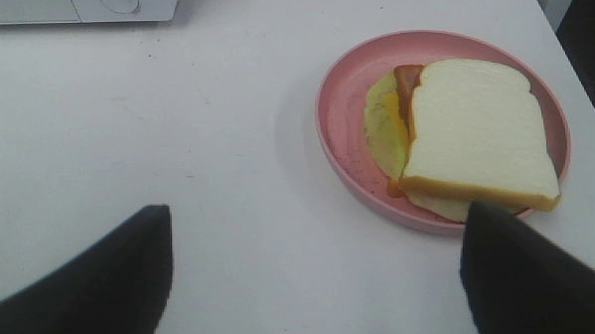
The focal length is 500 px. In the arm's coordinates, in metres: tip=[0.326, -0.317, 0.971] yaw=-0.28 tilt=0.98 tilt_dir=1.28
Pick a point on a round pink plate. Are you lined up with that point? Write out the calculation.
Round pink plate: pixel (343, 114)
Going straight down, the gripper lands: below the picture
Gap right in the picture ≈ 0.032 m
Gap up in the picture ≈ 0.208 m
Picture right, in the arm's axes = (cos(yaw), sin(yaw)) = (cos(-0.28), sin(-0.28)) = (0.961, -0.276)
Picture up, in the arm's axes = (-sin(yaw), cos(yaw)) = (0.276, 0.961)
Move = gap right × picture right + gap up × picture up = 0.032 × (0.961, -0.276) + 0.208 × (0.276, 0.961) = (0.088, 0.191) m
New position = tip + move = (0.326, -0.317) + (0.088, 0.191) = (0.414, -0.126) m
Length of the move = √(0.088² + 0.191²) = 0.210 m
Lined up (within 0.02 m)? 0.210 ≥ 0.02, so no
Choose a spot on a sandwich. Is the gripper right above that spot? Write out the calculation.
Sandwich: pixel (477, 133)
Going straight down, the gripper lands: below the picture
Gap right in the picture ≈ 0.128 m
Gap up in the picture ≈ 0.156 m
Picture right, in the arm's axes = (cos(yaw), sin(yaw)) = (cos(-0.28), sin(-0.28)) = (0.961, -0.276)
Picture up, in the arm's axes = (-sin(yaw), cos(yaw)) = (0.276, 0.961)
Move = gap right × picture right + gap up × picture up = 0.128 × (0.961, -0.276) + 0.156 × (0.276, 0.961) = (0.166, 0.115) m
New position = tip + move = (0.326, -0.317) + (0.166, 0.115) = (0.492, -0.202) m
Length of the move = √(0.166² + 0.115²) = 0.202 m
Lined up (within 0.02 m)? 0.202 ≥ 0.02, so no
